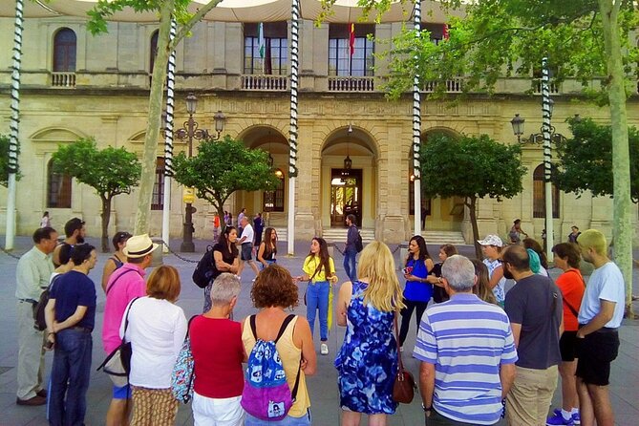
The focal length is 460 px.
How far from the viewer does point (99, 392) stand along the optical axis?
16.5ft

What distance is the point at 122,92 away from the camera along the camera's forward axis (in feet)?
82.3

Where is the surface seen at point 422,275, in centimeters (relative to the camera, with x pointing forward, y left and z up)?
(604, -135, -82)

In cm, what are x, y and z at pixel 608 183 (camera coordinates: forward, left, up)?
(1711, -1076, 108)

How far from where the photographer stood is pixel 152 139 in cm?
1036

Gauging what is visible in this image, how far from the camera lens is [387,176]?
2492 cm

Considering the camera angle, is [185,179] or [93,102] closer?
[185,179]

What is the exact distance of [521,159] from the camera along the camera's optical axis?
82.6 ft

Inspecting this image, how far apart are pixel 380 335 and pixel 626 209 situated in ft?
27.8

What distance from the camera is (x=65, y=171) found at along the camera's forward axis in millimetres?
19062

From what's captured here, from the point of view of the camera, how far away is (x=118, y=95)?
25.1 metres

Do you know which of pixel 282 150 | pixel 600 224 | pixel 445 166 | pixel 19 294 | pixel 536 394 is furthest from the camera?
pixel 282 150

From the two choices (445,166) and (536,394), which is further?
(445,166)

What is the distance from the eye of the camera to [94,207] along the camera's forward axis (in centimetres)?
2530

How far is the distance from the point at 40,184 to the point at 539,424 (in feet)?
92.3

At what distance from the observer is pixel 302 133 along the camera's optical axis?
25.0 m

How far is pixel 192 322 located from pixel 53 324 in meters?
1.66

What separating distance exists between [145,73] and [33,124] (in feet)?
22.3

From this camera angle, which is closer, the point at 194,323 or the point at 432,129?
the point at 194,323

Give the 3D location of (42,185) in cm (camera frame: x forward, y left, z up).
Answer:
(2555, 1538, 151)

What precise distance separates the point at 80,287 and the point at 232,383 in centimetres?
186

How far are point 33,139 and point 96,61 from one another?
5.57 m

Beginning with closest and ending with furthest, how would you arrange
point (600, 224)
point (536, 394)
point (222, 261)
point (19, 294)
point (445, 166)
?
point (536, 394) → point (19, 294) → point (222, 261) → point (445, 166) → point (600, 224)
